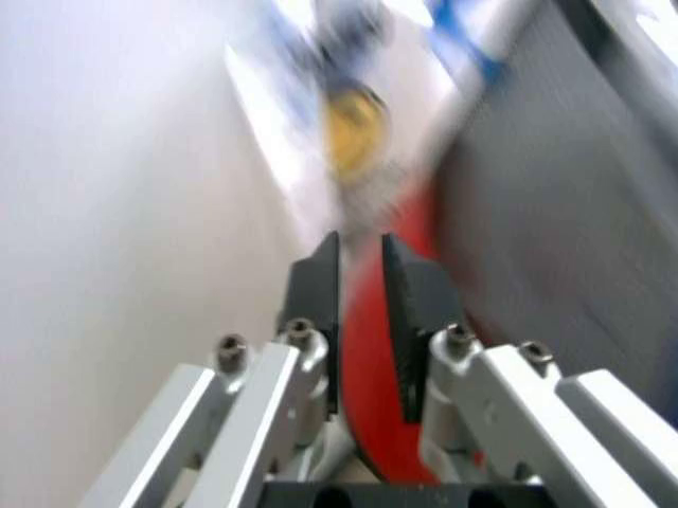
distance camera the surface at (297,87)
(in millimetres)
363 millimetres

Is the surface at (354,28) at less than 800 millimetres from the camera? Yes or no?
Yes

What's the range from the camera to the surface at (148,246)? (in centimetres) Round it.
35 centimetres

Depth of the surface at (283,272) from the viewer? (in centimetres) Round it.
45 centimetres

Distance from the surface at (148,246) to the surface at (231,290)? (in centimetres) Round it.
10 centimetres

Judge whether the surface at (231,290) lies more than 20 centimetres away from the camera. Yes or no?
Yes

